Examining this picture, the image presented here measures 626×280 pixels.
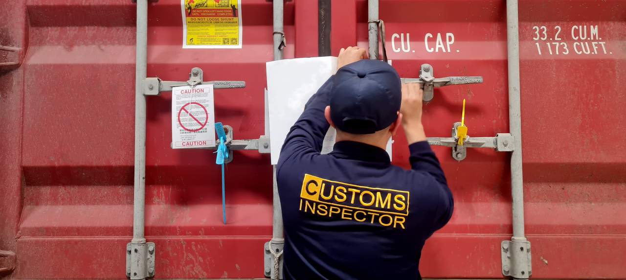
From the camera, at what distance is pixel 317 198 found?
3.29ft

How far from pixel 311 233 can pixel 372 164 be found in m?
0.25

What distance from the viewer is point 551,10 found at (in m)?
1.53

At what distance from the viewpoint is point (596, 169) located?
150 centimetres

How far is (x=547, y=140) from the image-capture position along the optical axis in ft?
4.91

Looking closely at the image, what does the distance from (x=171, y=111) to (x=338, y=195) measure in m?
0.81

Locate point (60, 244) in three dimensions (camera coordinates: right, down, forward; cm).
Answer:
(-98, 41, 149)

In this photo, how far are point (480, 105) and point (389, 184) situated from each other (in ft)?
2.42

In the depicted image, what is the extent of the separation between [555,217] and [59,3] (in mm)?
2154

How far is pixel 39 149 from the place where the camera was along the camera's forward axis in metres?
1.54

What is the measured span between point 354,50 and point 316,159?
0.44 meters

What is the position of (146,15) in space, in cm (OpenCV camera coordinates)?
(-64, -48, 148)

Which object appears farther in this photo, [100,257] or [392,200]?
[100,257]

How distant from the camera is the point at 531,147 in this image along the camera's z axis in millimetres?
1493

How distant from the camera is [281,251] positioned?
1363 millimetres

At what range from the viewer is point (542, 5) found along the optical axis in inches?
60.2

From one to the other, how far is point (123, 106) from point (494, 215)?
1.53 metres

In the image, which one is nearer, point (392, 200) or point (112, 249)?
point (392, 200)

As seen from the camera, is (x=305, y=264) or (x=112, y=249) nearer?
(x=305, y=264)

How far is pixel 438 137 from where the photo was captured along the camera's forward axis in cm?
143

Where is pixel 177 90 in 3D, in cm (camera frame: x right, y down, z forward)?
(-51, -19, 143)
